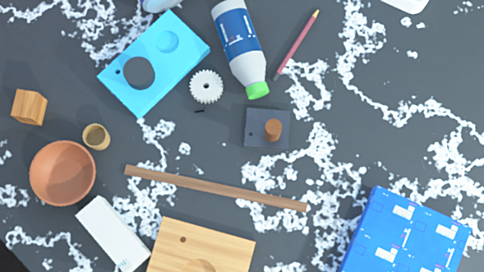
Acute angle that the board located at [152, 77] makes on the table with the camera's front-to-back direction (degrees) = 44 degrees
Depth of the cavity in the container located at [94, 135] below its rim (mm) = 21 mm
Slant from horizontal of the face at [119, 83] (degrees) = 0 degrees
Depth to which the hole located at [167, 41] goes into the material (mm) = 6 mm
